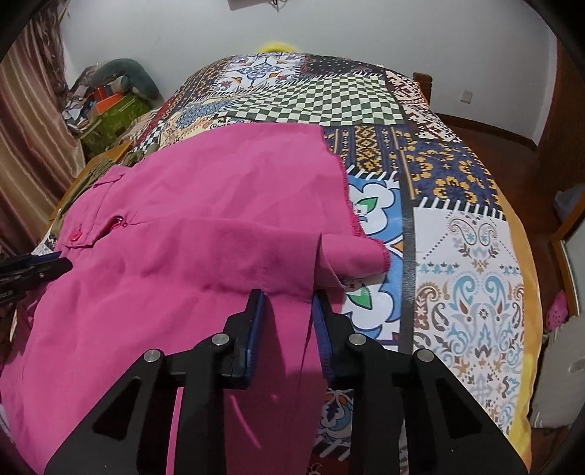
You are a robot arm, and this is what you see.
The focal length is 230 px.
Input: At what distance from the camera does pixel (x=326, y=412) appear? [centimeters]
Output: 9.7 cm
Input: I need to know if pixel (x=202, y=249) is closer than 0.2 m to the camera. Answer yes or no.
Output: Yes
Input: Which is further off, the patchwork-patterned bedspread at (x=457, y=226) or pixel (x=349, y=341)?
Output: The patchwork-patterned bedspread at (x=457, y=226)
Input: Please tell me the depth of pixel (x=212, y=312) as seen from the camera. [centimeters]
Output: 11.4 cm
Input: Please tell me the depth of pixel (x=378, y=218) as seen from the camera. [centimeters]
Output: 16.1 cm
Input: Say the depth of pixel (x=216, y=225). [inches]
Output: 4.7 in
